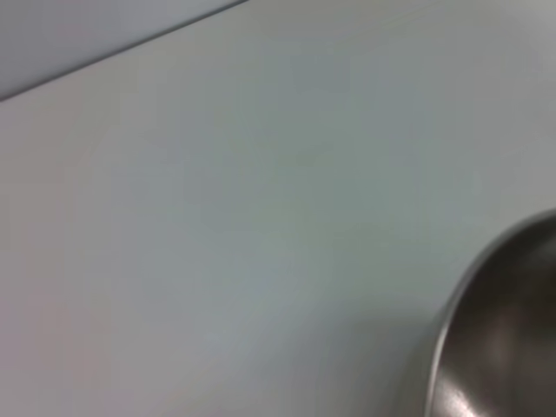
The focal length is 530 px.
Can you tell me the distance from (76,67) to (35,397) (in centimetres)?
20.6

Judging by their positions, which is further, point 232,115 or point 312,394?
point 232,115

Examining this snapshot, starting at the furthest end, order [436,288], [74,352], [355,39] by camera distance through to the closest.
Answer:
1. [355,39]
2. [436,288]
3. [74,352]

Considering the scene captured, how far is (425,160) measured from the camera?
0.34 m

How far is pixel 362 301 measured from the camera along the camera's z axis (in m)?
0.30

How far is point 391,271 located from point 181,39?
0.20m

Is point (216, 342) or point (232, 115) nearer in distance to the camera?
point (216, 342)

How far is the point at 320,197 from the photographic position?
32.4 cm

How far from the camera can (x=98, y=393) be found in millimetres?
255

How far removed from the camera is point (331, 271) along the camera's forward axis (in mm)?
305

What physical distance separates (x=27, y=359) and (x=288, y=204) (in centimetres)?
16.1

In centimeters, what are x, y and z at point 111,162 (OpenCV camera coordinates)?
(-9.4, -2.8, 31.0)

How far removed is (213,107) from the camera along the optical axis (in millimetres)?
336

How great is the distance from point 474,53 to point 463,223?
0.461 feet

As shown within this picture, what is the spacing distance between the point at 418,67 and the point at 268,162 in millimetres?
135

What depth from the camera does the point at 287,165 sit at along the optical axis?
1.079ft

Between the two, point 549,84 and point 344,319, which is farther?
point 549,84

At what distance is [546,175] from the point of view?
13.76 inches

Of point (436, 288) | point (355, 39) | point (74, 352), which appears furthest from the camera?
point (355, 39)

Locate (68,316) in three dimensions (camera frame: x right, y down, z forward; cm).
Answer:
(-10.3, 5.3, 26.9)

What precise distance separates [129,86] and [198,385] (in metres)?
0.19

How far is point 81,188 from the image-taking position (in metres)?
0.30

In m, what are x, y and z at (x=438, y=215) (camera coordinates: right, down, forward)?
(0.103, 0.003, 0.329)
